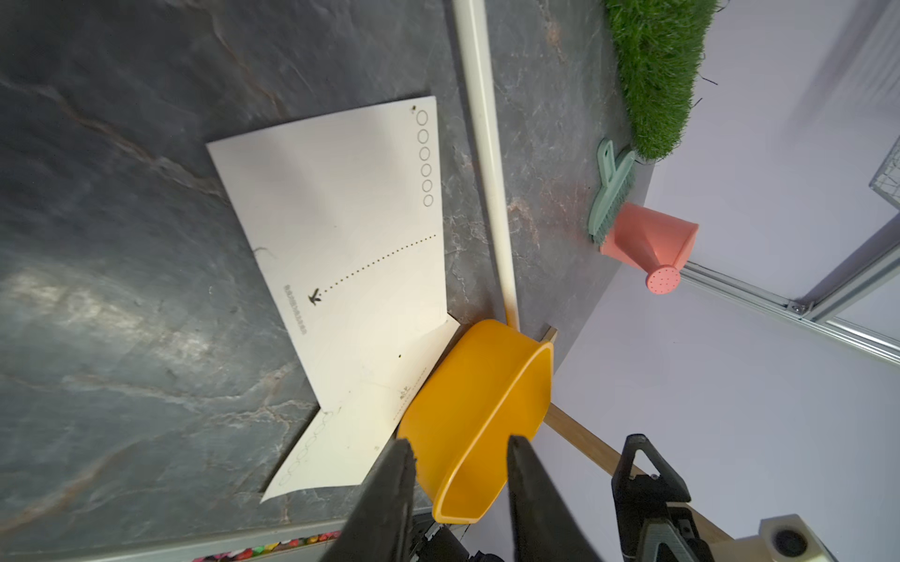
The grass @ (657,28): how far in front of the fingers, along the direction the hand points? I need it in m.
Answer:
0.235 m
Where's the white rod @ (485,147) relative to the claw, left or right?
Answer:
right
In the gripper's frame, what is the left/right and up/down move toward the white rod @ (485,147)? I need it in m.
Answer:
0.018 m right, then 0.069 m up
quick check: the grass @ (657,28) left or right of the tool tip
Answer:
right
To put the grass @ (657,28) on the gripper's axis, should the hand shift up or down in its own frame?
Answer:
up
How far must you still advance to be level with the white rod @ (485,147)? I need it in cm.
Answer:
12.5 cm
